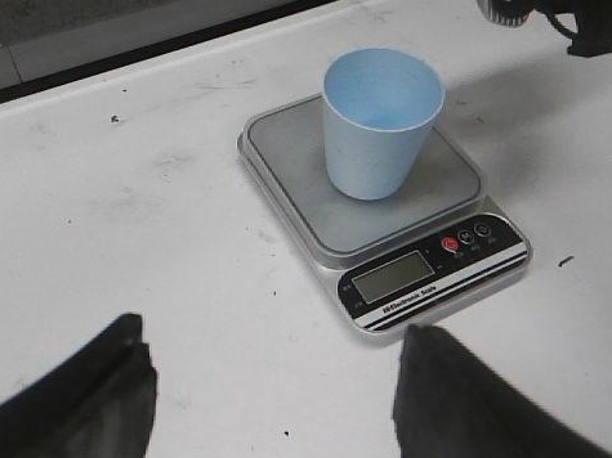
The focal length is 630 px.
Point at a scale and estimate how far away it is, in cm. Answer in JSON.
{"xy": [405, 259], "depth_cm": 43.2}
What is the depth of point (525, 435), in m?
0.08
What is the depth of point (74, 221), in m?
0.47
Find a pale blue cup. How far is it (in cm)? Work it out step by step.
Location: (382, 93)
Edges: (383, 49), (383, 197)
Size in pixels = 197 - 49 = 148 px
Physical size ≈ 9.8 cm
Depth = focal length · physical size / size in pixels = 630 · 9.8 / 148 = 41.7 cm
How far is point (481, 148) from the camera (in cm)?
52.9
